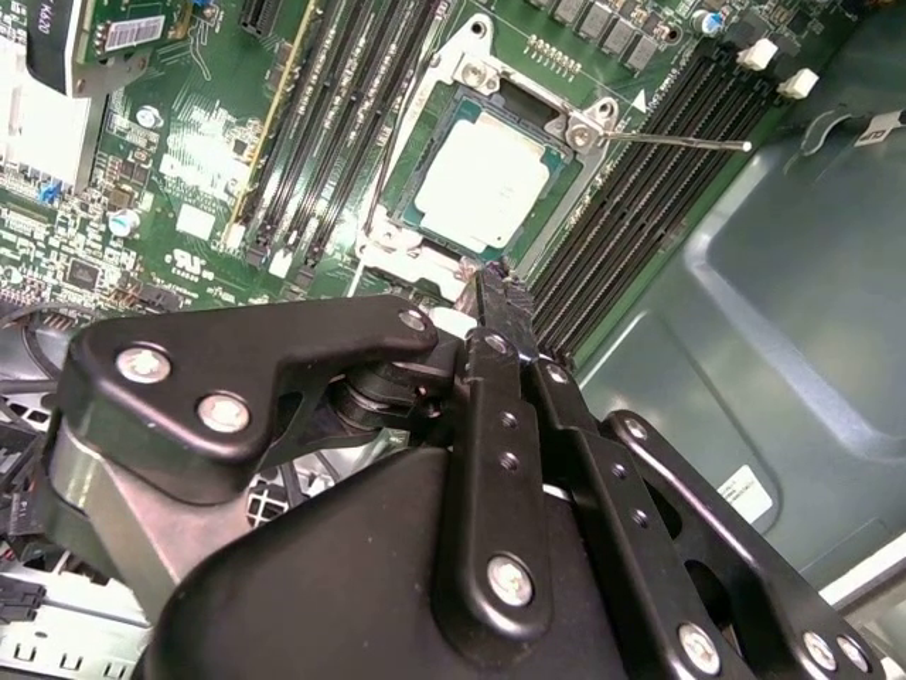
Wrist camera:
<question>If the cpu and the thin locking lever were both pushed rightward across the camera's view, which of the cpu or the thin locking lever would be in the lead?
Options: the thin locking lever | the cpu</question>
<answer>the thin locking lever</answer>
<question>Which way do you tap the thin locking lever, left or right in this view, to close the gap between it and the cpu?
Options: right | left</question>
<answer>left</answer>
